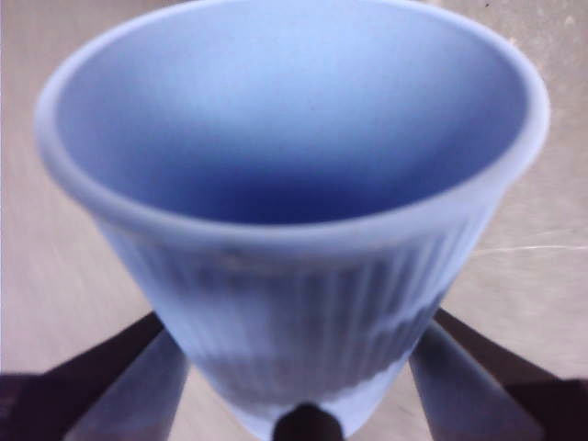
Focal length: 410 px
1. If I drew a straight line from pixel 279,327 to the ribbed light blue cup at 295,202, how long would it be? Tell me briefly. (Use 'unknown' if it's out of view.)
Roughly 0.075 m.
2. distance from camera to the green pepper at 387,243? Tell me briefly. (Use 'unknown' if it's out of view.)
unknown
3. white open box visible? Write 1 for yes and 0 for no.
0
